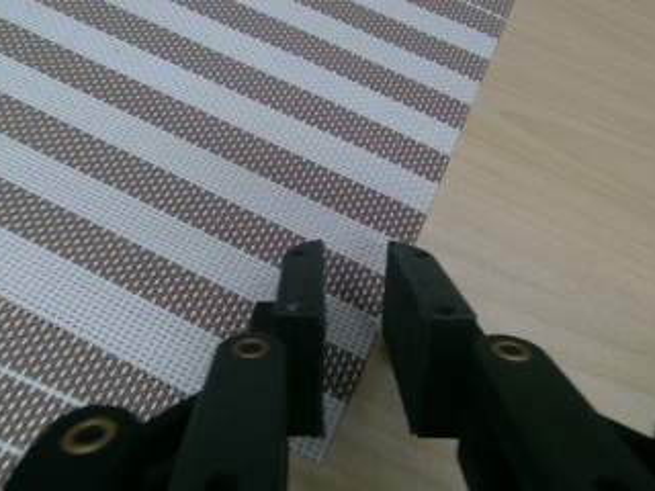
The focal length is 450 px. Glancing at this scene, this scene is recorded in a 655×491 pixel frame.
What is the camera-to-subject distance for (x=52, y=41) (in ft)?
0.462

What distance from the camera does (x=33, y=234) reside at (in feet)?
0.380

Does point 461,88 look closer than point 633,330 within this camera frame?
No

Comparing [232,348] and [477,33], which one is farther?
[477,33]

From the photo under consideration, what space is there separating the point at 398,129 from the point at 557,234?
0.059m

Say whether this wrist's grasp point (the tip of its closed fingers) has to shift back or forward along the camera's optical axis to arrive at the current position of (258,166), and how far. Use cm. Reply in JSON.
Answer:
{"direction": "forward", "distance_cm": 2.1}

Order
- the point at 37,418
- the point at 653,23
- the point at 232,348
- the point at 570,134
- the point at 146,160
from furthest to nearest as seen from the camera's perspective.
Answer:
the point at 653,23 → the point at 570,134 → the point at 146,160 → the point at 37,418 → the point at 232,348

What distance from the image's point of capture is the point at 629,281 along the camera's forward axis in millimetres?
135

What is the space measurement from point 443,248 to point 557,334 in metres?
0.039

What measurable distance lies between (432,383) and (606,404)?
7.7 cm

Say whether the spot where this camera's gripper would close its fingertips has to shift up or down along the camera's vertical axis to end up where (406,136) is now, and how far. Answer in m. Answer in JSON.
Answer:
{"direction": "up", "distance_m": 0.042}

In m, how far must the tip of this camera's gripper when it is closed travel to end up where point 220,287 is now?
0.034

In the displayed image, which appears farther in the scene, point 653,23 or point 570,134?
point 653,23

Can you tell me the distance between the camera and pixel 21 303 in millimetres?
108

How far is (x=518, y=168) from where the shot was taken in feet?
0.479

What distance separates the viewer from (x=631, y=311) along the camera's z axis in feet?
0.431

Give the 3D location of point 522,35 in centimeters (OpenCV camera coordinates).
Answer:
(7.4, -8.0, 17.1)

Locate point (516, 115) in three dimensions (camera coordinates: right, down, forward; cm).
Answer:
(6.5, -4.5, 15.5)

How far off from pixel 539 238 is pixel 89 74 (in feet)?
0.490

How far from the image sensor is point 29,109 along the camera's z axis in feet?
0.427

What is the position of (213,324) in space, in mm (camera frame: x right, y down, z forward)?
(-29, 20, 113)

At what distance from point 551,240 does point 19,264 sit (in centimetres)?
15.0

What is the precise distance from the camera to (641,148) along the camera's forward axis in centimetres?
15.6

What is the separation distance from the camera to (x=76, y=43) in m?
0.142

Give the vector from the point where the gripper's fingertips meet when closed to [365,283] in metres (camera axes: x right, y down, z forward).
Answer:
(0.006, 0.004, 0.011)

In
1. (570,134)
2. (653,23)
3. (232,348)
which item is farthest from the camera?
(653,23)

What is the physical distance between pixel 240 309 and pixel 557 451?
8.2cm
